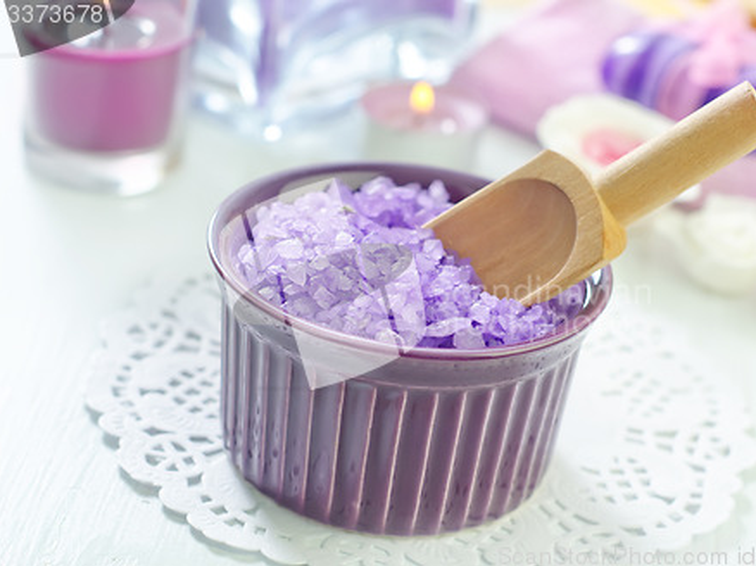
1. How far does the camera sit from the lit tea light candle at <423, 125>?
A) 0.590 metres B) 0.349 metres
A
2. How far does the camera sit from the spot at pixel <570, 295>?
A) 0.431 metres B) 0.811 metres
A
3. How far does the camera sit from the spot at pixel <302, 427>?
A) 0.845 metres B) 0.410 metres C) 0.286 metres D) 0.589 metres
B
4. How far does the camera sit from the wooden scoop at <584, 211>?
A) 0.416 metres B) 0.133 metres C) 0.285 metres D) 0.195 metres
A
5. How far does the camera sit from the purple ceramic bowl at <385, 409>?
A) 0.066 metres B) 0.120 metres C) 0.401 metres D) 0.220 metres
C
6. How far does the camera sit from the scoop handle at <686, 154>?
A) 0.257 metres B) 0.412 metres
B
